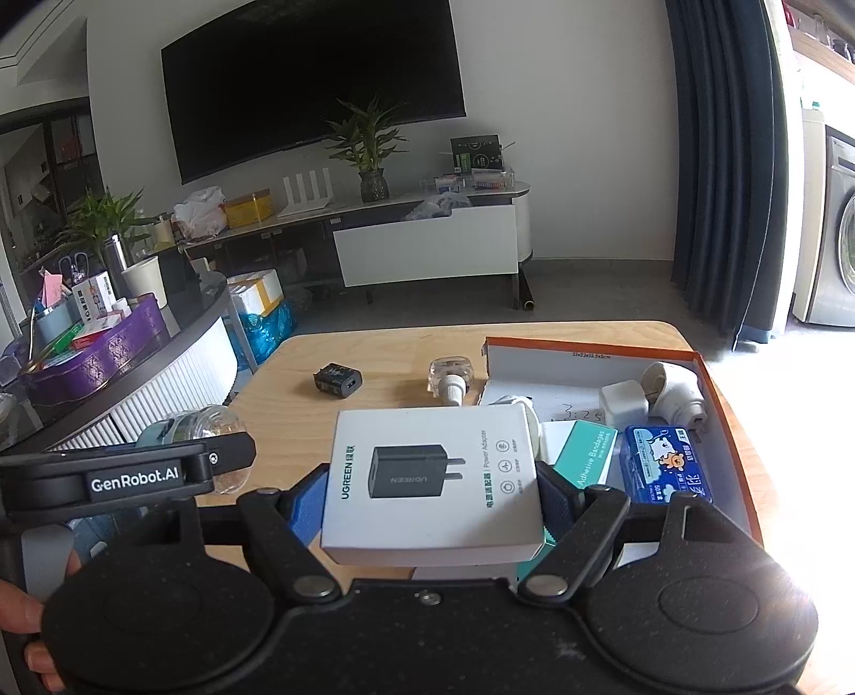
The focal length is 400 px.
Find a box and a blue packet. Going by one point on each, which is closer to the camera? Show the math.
Box: pixel (426, 486), depth ≈ 11.6 cm
Blue packet: pixel (660, 464), depth ≈ 24.9 cm
Compare the depths: 11.6 < 24.9
Closer: box
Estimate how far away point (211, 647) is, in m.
0.038
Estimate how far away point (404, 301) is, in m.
1.590
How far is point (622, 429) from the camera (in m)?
0.316
